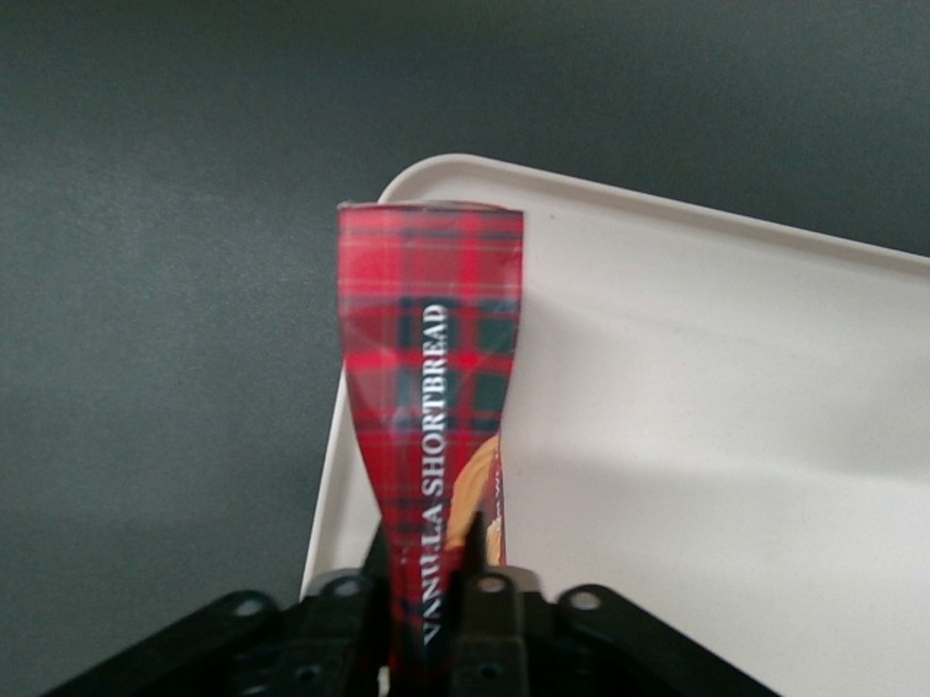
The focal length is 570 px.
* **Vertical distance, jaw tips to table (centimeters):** 6
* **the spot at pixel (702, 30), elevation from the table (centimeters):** 0
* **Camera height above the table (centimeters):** 22
